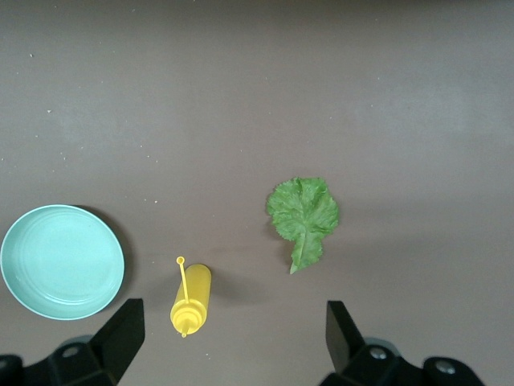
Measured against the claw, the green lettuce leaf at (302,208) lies right.
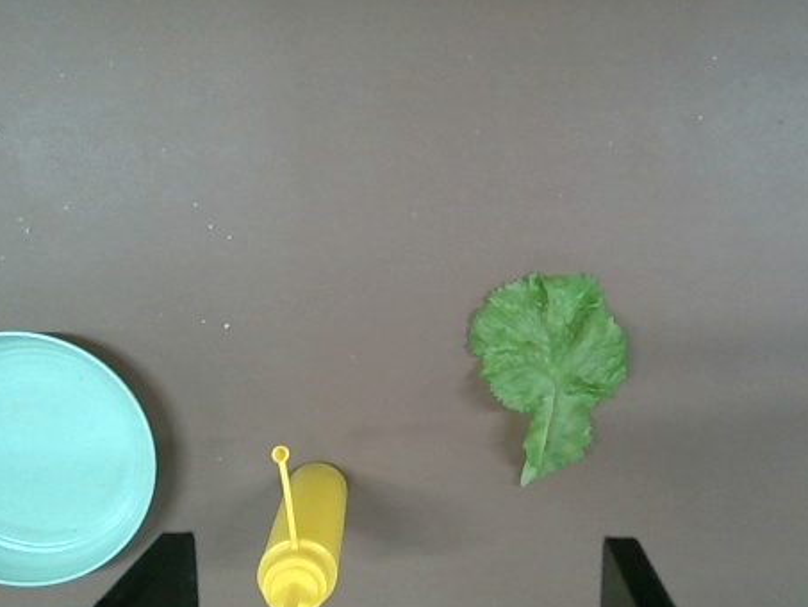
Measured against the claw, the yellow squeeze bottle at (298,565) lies left.
